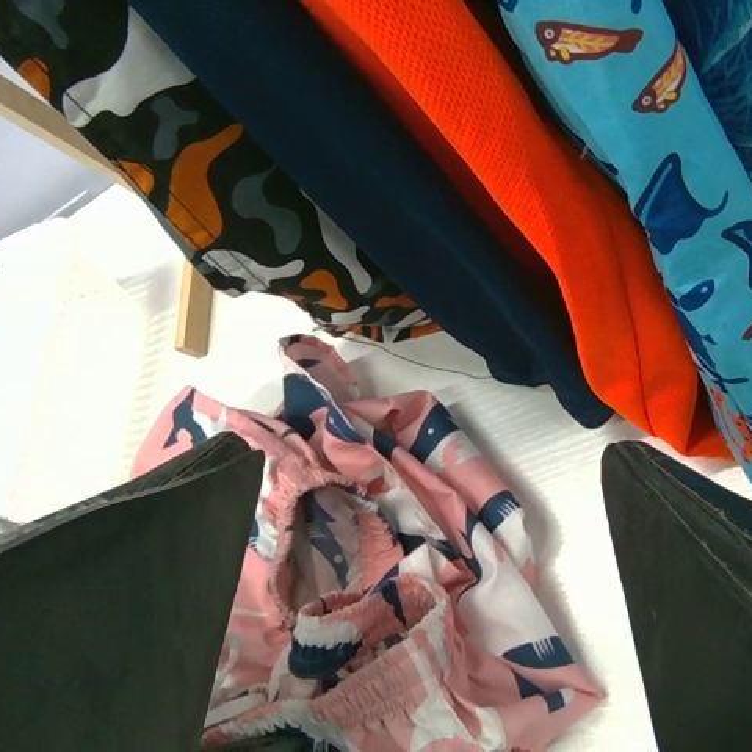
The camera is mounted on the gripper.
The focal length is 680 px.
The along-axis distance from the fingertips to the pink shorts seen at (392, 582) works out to 5.7 centimetres.
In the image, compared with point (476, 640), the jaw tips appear higher.
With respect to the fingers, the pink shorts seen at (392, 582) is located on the left.
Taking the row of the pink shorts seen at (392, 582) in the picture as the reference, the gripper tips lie above it.
